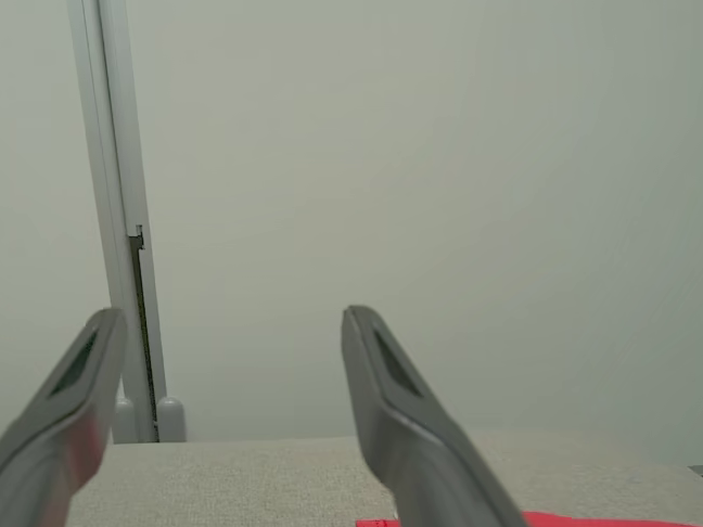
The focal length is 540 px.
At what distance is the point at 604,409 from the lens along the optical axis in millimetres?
871

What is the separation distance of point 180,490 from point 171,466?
0.040m

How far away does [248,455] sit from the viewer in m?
0.436

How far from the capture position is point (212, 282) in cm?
71.6

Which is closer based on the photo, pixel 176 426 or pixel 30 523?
pixel 30 523

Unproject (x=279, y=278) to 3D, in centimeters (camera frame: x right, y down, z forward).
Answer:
(-9.8, 2.1, 73.2)

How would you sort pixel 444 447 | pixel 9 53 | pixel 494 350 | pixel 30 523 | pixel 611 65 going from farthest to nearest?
1. pixel 494 350
2. pixel 611 65
3. pixel 9 53
4. pixel 444 447
5. pixel 30 523

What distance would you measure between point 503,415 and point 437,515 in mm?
825

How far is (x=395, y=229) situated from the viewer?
74.2 cm

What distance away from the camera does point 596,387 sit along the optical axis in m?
0.858

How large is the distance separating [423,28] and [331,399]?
50.6 centimetres

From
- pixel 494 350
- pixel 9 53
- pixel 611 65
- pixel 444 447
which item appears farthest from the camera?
pixel 494 350

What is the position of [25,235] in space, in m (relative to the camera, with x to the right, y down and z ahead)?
(-0.436, -0.038, 0.651)

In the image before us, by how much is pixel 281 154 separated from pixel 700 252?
574mm

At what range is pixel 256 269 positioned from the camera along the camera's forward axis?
72.3 cm

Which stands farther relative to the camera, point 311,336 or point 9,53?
point 311,336

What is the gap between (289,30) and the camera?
65.2 centimetres

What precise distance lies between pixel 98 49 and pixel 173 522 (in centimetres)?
55.8

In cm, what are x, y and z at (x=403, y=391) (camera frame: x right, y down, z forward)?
(0.8, 2.0, 8.8)

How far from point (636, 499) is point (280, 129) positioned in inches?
20.13

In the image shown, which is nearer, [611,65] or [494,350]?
[611,65]

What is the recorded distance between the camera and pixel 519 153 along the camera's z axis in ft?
2.439

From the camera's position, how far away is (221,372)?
2.477ft
